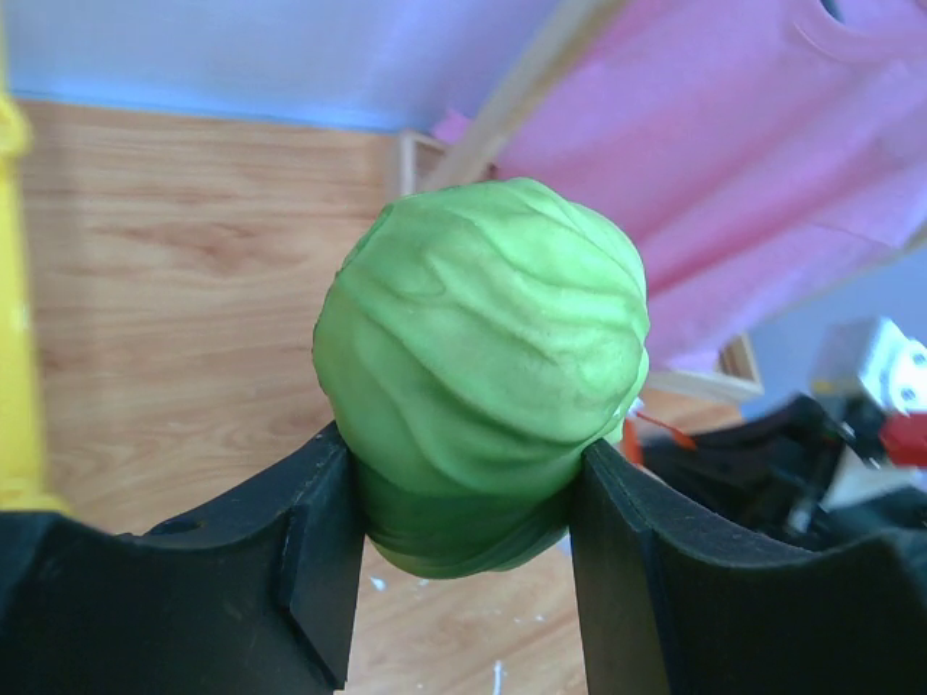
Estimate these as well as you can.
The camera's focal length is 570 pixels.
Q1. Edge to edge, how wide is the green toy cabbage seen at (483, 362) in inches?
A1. 2.6

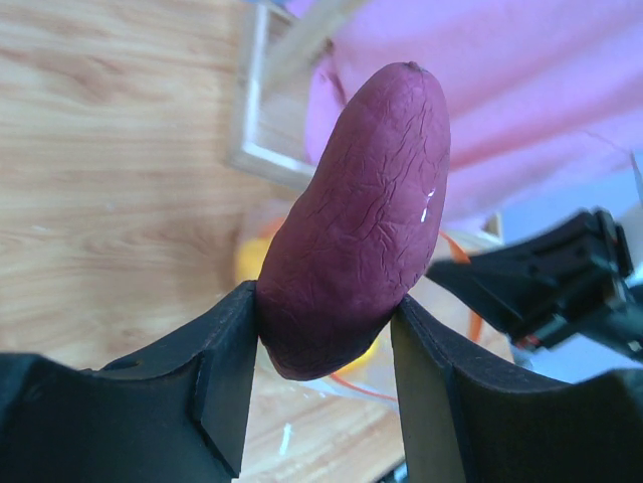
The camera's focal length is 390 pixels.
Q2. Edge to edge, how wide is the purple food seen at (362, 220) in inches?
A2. 1.8

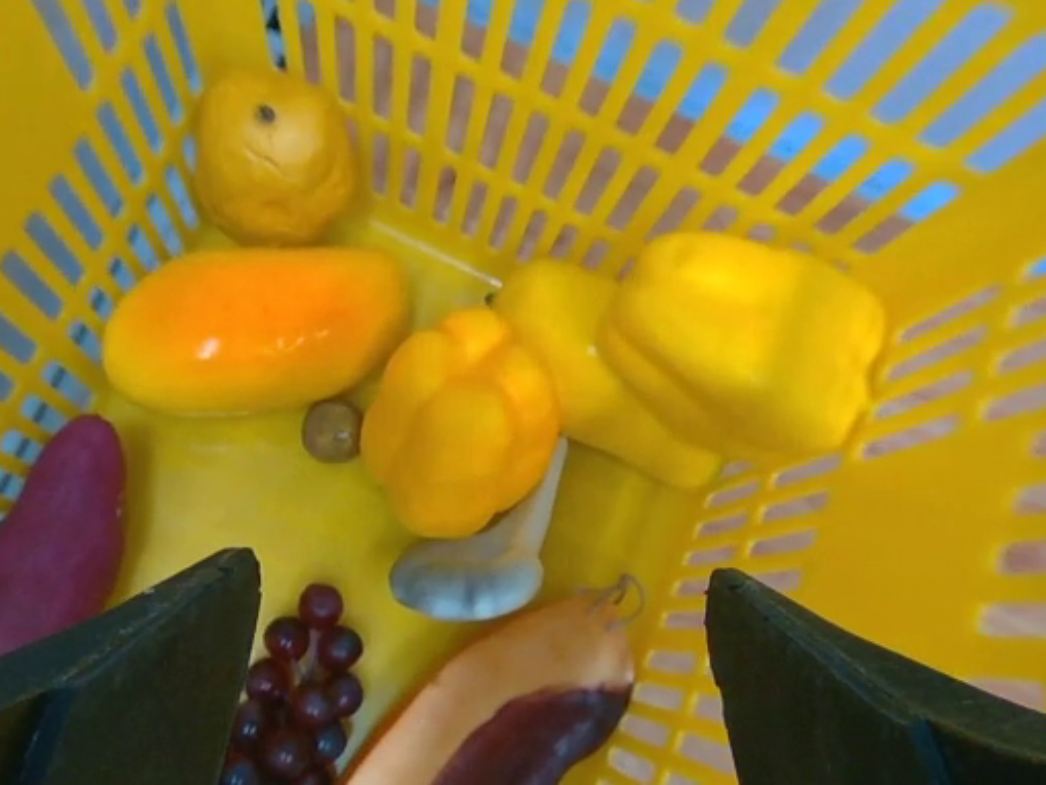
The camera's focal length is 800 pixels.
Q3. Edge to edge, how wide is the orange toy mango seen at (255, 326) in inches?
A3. 2.5

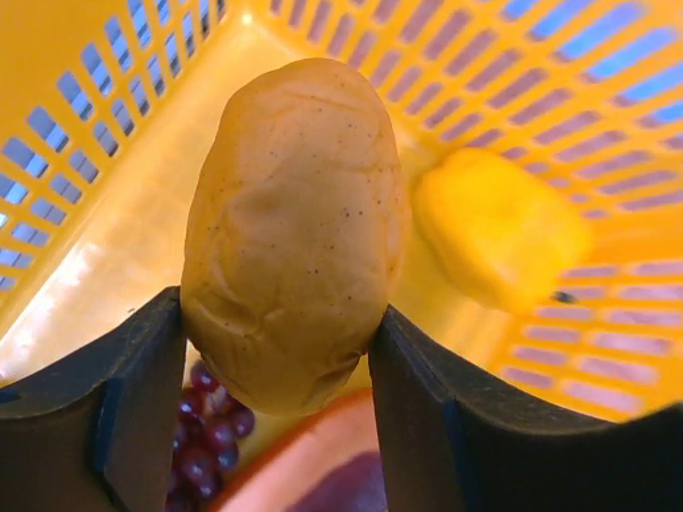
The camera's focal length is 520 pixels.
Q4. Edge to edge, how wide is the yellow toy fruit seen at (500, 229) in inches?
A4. 3.4

